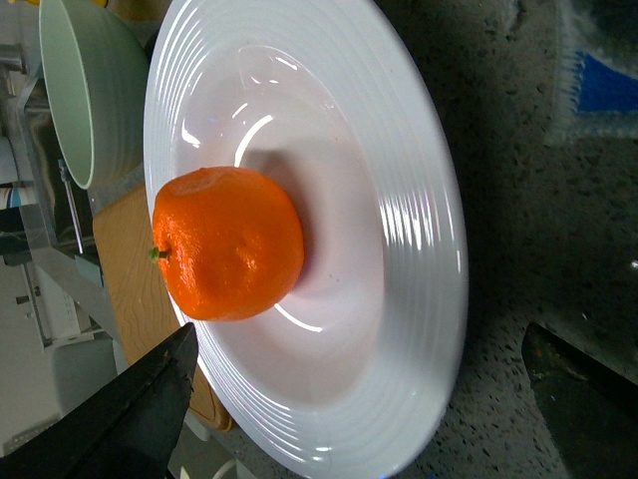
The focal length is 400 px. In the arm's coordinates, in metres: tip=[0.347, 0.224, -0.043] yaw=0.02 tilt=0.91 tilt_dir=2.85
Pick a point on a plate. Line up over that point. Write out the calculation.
Plate: pixel (304, 94)
Going straight down, the gripper lands at: (407, 309)
Error right in the picture ~ -0.070 m
Error up in the picture ~ 0.062 m
Picture right, in the arm's axes = (cos(yaw), sin(yaw)) = (cos(0.02), sin(0.02)) = (1.000, 0.020)
Picture up, in the arm's axes = (-sin(yaw), cos(yaw)) = (-0.020, 1.000)
Move = error right * picture right + error up * picture up = -0.070 * (1.000, 0.020) + 0.062 * (-0.020, 1.000) = (-0.071, 0.061) m
New position = tip + move = (0.347, 0.224) + (-0.071, 0.061) = (0.276, 0.285) m
Length of the move = sqrt((-0.071)**2 + 0.061**2) = 0.094 m
Lined up already (within 0.02 m)? 0.094 >= 0.02, so no
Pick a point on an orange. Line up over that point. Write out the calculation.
Orange: pixel (226, 227)
Going straight down, the gripper lands at: (407, 309)
Error right in the picture ~ -0.073 m
Error up in the picture ~ 0.012 m
Picture right, in the arm's axes = (cos(yaw), sin(yaw)) = (cos(0.02), sin(0.02)) = (1.000, 0.020)
Picture up, in the arm's axes = (-sin(yaw), cos(yaw)) = (-0.020, 1.000)
Move = error right * picture right + error up * picture up = -0.073 * (1.000, 0.020) + 0.012 * (-0.020, 1.000) = (-0.073, 0.011) m
New position = tip + move = (0.347, 0.224) + (-0.073, 0.011) = (0.274, 0.235) m
Length of the move = sqrt((-0.073)**2 + 0.011**2) = 0.074 m
Lined up already (within 0.02 m)? 0.074 >= 0.02, so no
